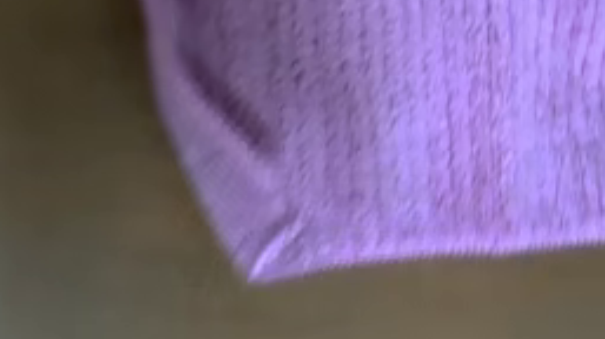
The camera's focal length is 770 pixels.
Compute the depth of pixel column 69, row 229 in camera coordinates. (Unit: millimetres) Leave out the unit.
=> 191
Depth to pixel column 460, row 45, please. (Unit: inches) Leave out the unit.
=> 9.7
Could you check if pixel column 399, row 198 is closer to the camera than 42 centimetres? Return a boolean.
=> true
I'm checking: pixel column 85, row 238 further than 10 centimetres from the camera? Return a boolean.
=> true
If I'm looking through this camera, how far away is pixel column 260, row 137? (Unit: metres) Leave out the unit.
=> 0.213
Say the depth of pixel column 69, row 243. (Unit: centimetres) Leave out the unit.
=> 19.1
